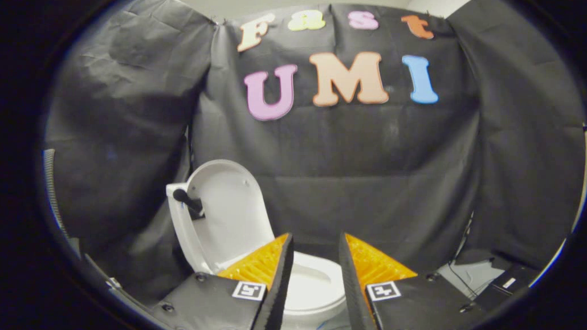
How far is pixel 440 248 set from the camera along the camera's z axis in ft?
2.13

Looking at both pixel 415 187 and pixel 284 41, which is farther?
pixel 284 41

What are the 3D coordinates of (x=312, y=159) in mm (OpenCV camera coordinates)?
(84, -29, 830)

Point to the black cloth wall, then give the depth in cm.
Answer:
(380,179), 75.2 cm

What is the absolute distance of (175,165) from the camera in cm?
81.0

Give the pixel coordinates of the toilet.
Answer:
(306,287)

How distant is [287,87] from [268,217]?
727 millimetres

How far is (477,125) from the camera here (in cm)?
56.7

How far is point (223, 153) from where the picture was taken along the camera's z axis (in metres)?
0.94

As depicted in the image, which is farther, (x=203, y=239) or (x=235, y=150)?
(x=235, y=150)

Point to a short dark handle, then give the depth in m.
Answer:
[188,202], 0.477 m

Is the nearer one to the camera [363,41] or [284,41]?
[363,41]

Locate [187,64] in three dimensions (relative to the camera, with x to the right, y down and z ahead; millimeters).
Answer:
(-617, -623, 760)

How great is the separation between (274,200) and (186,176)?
19.25 inches

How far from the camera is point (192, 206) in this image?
0.49 m

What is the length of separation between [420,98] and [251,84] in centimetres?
85.0

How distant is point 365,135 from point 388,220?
46.5 cm

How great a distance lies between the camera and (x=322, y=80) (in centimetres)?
76.4

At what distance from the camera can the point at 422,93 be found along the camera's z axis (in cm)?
64.7

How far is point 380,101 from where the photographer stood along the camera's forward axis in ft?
2.31
